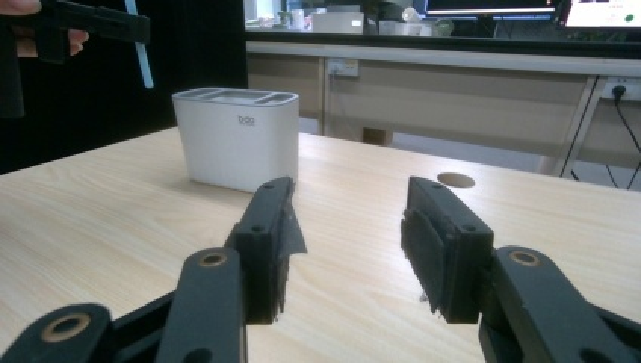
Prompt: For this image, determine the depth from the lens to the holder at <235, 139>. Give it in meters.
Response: Around 0.381 m.

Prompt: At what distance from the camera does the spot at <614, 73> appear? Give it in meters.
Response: Roughly 1.189 m.

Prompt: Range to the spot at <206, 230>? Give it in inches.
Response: Roughly 13.2 in from the viewpoint.

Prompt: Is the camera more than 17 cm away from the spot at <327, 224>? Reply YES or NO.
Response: YES

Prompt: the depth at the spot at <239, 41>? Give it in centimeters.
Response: Somewhere near 135.2 cm.

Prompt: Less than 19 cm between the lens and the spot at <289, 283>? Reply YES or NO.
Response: NO

